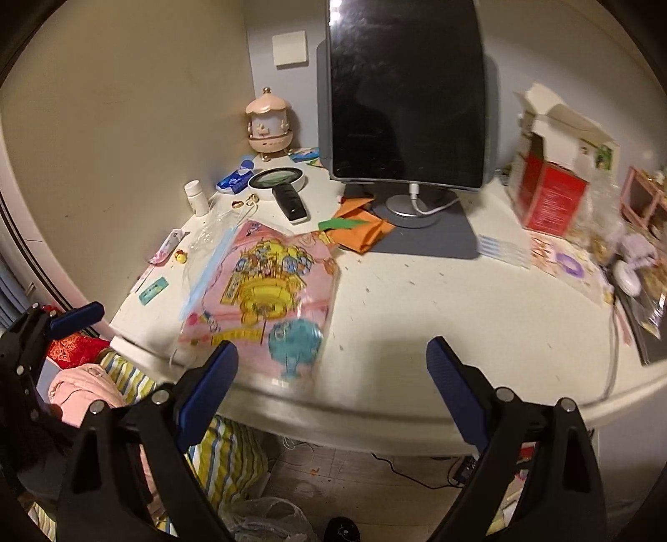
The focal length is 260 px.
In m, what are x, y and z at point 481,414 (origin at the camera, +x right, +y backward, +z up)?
(0.047, -0.061, -0.043)

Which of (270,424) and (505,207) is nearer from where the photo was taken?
(270,424)

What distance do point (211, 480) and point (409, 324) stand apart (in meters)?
0.587

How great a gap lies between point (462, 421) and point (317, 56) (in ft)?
1.287

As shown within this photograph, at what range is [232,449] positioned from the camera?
19.97 inches

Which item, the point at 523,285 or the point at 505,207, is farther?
the point at 505,207

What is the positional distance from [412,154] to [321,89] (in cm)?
14.7

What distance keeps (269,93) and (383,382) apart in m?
0.626

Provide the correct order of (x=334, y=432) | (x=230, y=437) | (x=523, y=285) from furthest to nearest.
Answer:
(x=230, y=437), (x=523, y=285), (x=334, y=432)

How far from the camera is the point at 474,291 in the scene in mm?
266

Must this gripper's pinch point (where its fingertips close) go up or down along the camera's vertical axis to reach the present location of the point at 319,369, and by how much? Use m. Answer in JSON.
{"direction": "down", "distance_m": 0.048}

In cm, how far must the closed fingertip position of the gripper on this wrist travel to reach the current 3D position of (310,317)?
11.9

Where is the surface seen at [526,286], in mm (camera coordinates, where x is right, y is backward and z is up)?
(255, -262, -14)

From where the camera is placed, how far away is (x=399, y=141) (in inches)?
11.19

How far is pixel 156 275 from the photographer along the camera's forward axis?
320mm

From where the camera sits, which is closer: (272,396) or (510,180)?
(272,396)

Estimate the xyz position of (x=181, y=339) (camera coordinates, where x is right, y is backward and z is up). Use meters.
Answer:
(-0.161, -0.237, -0.068)

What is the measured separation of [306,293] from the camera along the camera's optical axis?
255 millimetres

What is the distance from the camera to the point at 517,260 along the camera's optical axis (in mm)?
292

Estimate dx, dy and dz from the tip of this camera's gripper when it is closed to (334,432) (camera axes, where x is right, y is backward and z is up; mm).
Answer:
(2, -65, -100)

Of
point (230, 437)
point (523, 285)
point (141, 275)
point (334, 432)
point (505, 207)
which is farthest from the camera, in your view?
point (230, 437)

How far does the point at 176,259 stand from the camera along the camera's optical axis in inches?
13.31

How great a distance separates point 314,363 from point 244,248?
0.162 meters

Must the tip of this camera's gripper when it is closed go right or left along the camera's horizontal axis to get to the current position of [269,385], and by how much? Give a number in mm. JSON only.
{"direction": "left", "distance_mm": 56}

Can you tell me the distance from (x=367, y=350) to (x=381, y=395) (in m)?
0.045

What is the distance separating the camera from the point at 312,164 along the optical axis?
0.530 m

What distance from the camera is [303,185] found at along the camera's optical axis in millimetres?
467
